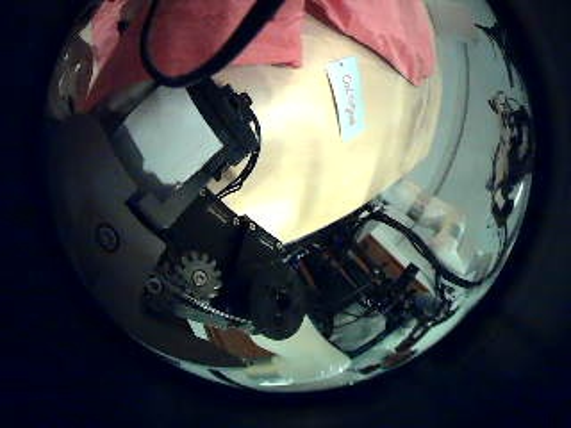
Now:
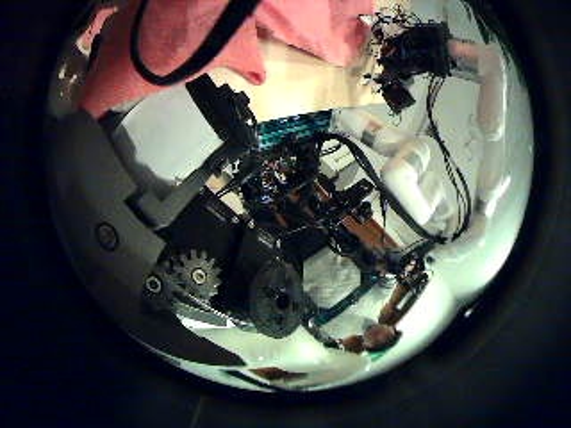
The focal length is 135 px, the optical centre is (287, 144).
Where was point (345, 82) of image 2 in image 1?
[400, 161]
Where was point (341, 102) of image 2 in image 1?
[393, 180]
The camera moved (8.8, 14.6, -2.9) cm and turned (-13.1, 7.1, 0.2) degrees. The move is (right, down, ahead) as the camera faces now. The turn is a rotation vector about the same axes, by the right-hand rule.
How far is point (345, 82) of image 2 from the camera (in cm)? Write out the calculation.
In image 1: (400, 161)
Lens distortion: too large to triangulate
Depth by eye: about 33.9 cm
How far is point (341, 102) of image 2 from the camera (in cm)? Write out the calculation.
In image 1: (393, 180)
Lens distortion: too large to triangulate
Depth by eye: about 37.5 cm
